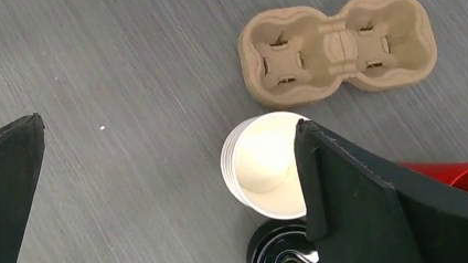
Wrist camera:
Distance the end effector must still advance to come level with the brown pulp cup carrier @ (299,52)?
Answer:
266 millimeters
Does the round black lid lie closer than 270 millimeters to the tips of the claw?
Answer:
No
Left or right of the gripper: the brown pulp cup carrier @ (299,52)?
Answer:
Right
